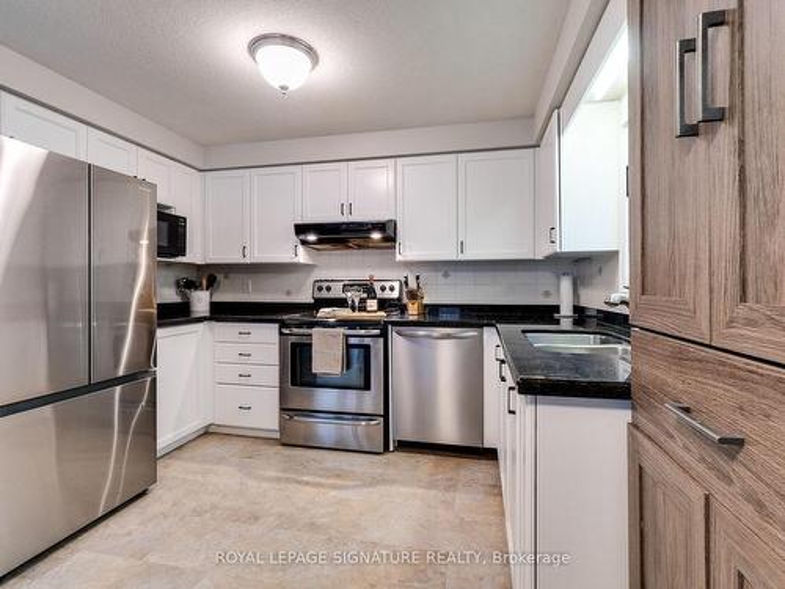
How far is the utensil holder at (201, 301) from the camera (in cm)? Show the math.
Endpoints: (200, 289), (200, 317)
Real size ~ 23.3 cm
Size in the image = 317 - 289 = 28 px
Focal length ~ 410 px
Distance = focal length * real size / size in the image = 410 * 23.3 / 28 = 341.2 cm
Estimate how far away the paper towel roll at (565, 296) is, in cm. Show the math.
Endpoints: (566, 273), (566, 318)
Real size ~ 31.5 cm
Size in the image = 318 - 273 = 45 px
Distance = focal length * real size / size in the image = 410 * 31.5 / 45 = 287.0 cm
